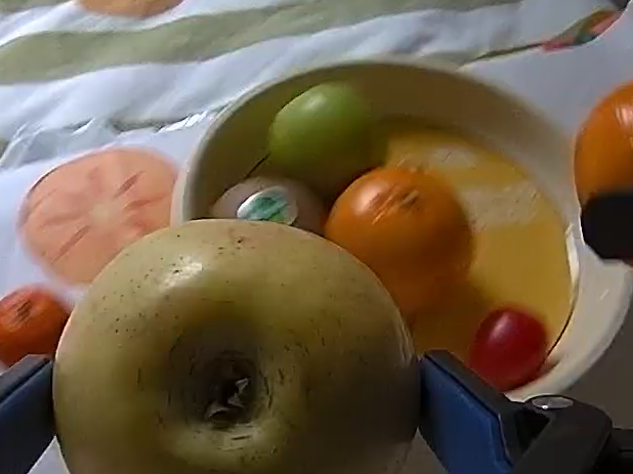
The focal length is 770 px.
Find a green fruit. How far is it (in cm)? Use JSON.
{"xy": [328, 137], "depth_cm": 32.2}
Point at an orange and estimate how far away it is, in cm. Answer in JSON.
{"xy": [402, 220], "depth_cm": 28.5}
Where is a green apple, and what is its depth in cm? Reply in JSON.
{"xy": [237, 391], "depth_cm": 12.2}
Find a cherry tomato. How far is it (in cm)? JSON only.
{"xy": [509, 345], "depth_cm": 27.4}
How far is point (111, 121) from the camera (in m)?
0.655
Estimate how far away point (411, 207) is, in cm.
28.7
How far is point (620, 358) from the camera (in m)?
0.300
